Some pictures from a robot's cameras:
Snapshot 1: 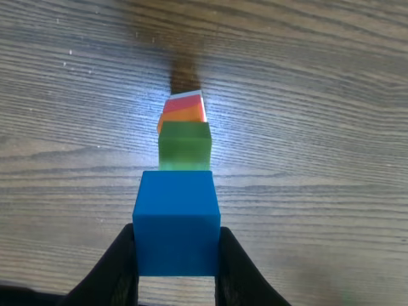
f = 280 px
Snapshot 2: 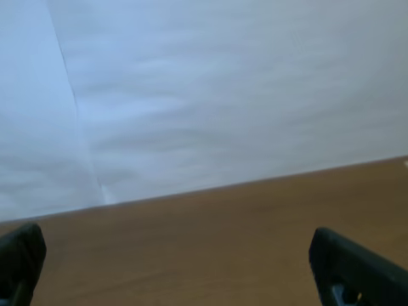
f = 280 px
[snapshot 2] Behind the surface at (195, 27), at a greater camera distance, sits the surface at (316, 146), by 5 inches.
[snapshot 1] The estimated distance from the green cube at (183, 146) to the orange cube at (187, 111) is 2 inches.
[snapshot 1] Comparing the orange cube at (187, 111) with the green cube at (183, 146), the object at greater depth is the orange cube.
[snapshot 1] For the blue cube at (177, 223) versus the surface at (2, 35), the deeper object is the surface at (2, 35).
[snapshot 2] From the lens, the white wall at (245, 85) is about 25 inches away.
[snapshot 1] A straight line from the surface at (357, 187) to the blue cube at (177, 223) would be 10 inches long.
